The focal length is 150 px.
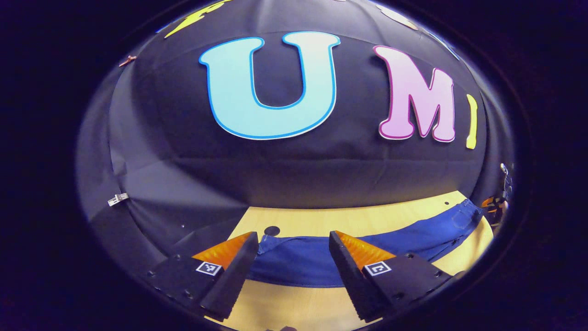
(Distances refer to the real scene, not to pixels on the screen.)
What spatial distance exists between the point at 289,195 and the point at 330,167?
0.609 feet

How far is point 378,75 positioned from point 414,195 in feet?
1.684

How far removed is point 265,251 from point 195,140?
0.400m

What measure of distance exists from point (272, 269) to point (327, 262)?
0.145 m

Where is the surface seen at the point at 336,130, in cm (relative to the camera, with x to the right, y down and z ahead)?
(9.7, -9.7, 31.7)

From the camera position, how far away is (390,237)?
34.3cm

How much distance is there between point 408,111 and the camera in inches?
10.33

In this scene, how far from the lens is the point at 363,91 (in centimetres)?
26.1

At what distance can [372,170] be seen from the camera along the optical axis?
381mm

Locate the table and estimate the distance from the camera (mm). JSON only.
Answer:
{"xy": [321, 220], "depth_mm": 499}

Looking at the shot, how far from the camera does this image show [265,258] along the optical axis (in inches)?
13.09

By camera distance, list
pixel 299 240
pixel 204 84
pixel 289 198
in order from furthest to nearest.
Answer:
pixel 289 198 → pixel 299 240 → pixel 204 84

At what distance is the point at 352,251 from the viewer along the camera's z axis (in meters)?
0.098

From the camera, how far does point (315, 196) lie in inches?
18.90

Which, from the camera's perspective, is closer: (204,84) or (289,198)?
(204,84)

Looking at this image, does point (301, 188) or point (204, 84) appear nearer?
point (204, 84)

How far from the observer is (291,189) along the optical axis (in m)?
0.458

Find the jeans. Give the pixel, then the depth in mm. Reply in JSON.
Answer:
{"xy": [302, 264], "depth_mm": 309}

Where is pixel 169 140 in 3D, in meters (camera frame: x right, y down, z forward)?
(-0.419, -0.105, 0.357)
